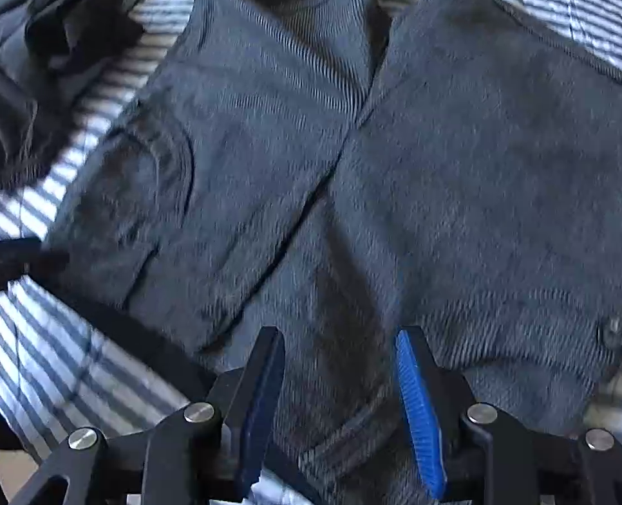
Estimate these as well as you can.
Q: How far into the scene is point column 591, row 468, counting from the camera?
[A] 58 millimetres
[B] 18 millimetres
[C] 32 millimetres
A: [A]
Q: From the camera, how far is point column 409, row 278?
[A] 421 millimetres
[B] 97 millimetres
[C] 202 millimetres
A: [C]
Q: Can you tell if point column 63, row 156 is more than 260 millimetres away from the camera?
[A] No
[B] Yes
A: [B]
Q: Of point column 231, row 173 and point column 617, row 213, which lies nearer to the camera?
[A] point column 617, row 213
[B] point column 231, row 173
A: [A]
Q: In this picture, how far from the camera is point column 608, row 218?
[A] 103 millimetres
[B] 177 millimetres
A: [B]
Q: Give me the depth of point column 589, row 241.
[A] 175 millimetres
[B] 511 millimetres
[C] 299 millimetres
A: [A]
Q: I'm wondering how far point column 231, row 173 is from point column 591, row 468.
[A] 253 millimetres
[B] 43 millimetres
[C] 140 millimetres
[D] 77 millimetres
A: [A]
